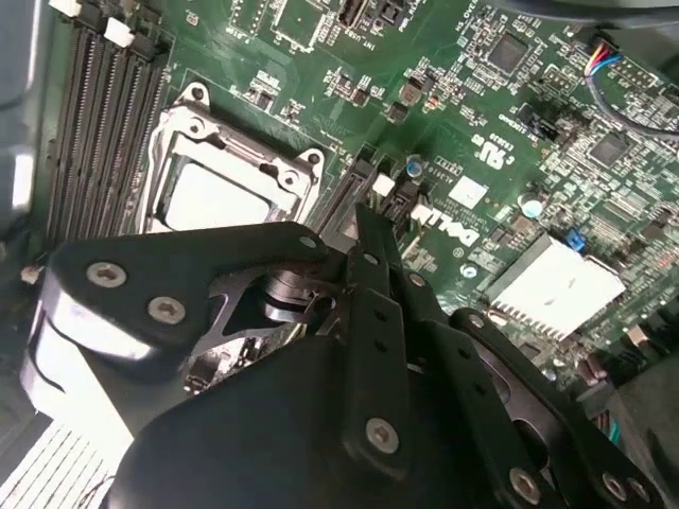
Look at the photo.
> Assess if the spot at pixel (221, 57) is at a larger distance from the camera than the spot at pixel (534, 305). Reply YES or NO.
NO
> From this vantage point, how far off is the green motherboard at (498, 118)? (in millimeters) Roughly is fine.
From the viewpoint of this photo, the green motherboard at (498, 118) is 169 millimeters away.
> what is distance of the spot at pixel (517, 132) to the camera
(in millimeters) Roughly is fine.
The estimated depth of the spot at pixel (517, 132) from the camera is 171 millimeters.
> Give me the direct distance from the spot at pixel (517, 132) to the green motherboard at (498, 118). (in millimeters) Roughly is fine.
The real-world distance between the spot at pixel (517, 132) and the green motherboard at (498, 118) is approximately 10 millimeters.
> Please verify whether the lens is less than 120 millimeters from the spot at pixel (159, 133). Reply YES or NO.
NO
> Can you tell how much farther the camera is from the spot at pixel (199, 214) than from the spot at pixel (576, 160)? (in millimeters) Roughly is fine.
With the spot at pixel (576, 160) set to zero depth, the spot at pixel (199, 214) sits at 29 millimeters.
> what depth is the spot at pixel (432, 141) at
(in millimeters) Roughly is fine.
The spot at pixel (432, 141) has a depth from the camera of 177 millimeters.
